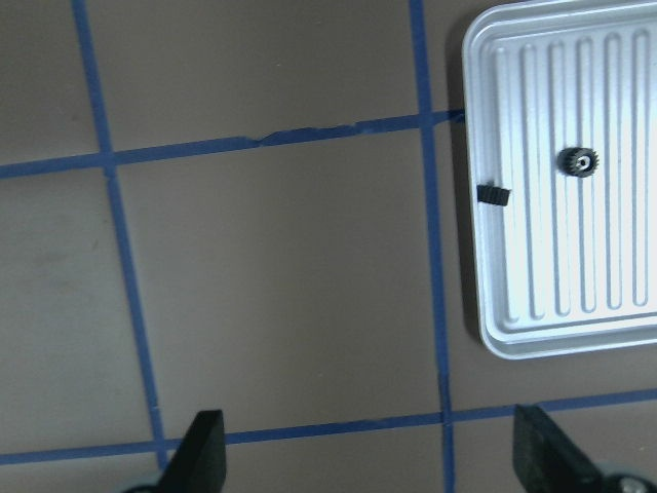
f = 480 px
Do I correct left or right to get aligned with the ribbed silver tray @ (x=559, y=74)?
Right
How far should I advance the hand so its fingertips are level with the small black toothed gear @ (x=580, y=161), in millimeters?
~204 millimeters
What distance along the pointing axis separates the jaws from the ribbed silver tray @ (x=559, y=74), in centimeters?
~20.2 centimeters
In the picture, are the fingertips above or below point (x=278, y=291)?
Below
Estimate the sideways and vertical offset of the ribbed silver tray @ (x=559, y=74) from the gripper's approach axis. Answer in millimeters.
153 millimeters right; 160 millimeters up
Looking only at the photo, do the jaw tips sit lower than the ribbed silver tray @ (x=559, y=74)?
Yes
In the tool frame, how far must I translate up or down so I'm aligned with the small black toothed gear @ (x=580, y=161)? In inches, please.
3.9 inches up
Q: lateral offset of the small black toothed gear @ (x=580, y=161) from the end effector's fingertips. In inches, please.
6.8 inches right
